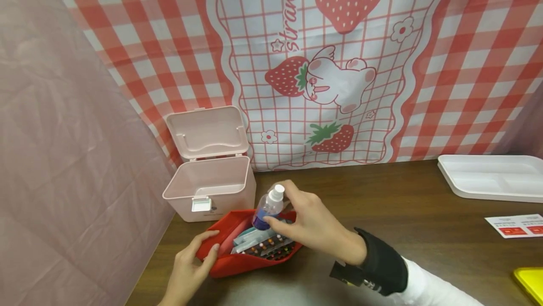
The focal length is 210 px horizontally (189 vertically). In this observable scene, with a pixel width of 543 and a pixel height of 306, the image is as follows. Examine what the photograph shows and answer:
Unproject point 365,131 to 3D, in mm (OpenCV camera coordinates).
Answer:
(285, -68, 595)

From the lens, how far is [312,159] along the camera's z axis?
670mm

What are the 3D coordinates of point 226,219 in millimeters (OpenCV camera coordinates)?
(-83, 152, 421)

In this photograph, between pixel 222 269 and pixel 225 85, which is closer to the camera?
pixel 222 269

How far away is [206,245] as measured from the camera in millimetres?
392

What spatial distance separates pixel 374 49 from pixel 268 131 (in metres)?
0.324

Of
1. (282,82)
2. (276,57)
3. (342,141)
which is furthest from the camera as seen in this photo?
(342,141)

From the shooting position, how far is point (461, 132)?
56.4 cm

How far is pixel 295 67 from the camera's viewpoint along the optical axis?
1.539ft

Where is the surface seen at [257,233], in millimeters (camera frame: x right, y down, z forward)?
(-20, 189, 432)

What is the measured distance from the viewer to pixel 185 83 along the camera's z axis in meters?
0.539

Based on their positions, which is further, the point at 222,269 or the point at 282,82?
the point at 282,82

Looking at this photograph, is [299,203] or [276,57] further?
[276,57]

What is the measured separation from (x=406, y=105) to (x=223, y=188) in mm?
584

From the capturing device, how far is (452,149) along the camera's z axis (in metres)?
0.598

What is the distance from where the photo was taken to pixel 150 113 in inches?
21.20

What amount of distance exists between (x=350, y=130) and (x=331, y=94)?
0.146 meters

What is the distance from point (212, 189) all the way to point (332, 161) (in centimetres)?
41.2

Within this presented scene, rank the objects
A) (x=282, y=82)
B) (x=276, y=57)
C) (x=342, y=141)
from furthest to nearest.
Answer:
(x=342, y=141)
(x=282, y=82)
(x=276, y=57)

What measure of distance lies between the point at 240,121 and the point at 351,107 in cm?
29.4

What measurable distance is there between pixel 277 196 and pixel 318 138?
334 mm

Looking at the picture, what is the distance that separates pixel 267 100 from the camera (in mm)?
543

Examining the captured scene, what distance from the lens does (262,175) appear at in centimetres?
72.1
